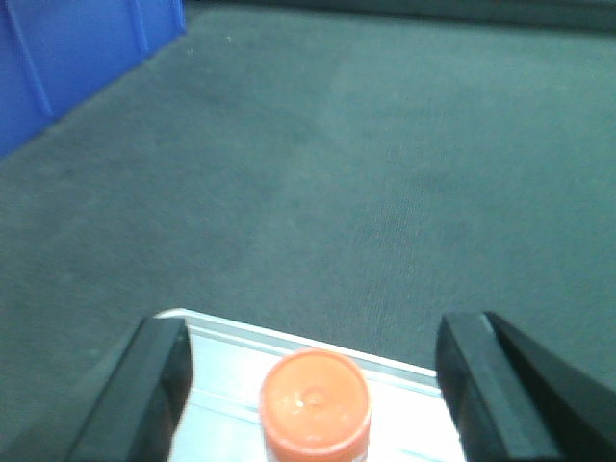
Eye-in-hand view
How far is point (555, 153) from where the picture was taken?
47.7 centimeters
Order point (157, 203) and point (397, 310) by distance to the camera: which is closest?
point (397, 310)
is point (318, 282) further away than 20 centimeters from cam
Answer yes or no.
yes
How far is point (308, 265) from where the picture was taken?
35.6 centimeters
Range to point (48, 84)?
50.4 centimeters
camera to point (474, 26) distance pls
77.6 centimeters
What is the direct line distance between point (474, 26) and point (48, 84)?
62.6 centimeters
